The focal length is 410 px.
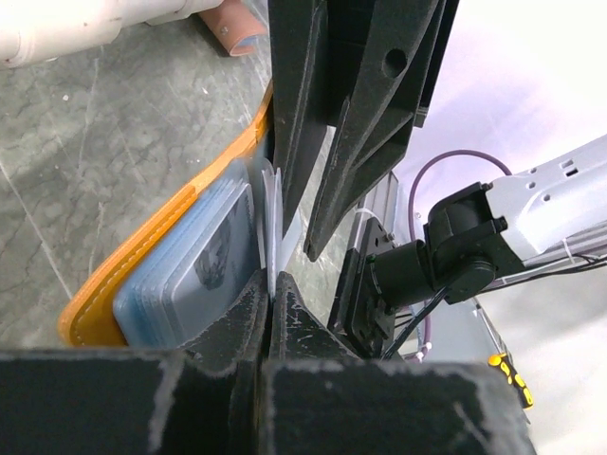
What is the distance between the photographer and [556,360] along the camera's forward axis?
1.07 m

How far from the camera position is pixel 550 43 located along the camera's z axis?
0.53 metres

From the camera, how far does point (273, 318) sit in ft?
0.32

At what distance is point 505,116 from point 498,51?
0.303 ft

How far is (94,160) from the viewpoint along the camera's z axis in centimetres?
22.9

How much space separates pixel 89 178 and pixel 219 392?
0.699ft

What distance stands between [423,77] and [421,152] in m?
0.52

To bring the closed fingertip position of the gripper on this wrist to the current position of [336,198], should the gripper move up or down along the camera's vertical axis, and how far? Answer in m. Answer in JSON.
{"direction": "up", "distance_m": 0.030}

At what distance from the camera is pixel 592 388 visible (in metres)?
1.10

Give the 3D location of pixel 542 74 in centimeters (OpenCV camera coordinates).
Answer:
(32.0, -20.6, 55.3)

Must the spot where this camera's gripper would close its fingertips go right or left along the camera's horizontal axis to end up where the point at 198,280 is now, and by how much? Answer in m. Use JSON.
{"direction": "left", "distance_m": 0.020}

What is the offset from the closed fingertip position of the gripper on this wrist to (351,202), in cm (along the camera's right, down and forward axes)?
(3.1, -3.0, 3.6)

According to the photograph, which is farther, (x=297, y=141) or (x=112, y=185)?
(x=112, y=185)

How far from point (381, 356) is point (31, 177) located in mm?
318

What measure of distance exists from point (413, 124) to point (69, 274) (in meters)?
0.18

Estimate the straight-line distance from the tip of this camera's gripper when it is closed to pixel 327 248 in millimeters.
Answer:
266

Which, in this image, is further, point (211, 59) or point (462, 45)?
point (462, 45)

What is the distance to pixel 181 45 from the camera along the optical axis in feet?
1.13

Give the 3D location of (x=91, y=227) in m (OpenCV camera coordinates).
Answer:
(-0.111, 0.000, 0.211)

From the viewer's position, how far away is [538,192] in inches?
13.45

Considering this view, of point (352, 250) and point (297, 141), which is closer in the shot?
point (297, 141)

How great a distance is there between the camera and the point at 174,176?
275 mm

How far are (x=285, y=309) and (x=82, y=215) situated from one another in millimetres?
156

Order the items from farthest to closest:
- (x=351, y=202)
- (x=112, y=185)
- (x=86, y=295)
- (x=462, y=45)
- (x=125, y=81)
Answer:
(x=462, y=45) → (x=125, y=81) → (x=112, y=185) → (x=351, y=202) → (x=86, y=295)

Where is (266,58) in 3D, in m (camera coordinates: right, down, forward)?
(-0.043, -0.196, 0.472)

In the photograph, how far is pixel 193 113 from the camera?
320 mm

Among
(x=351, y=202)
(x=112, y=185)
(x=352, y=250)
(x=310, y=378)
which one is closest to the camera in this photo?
(x=310, y=378)
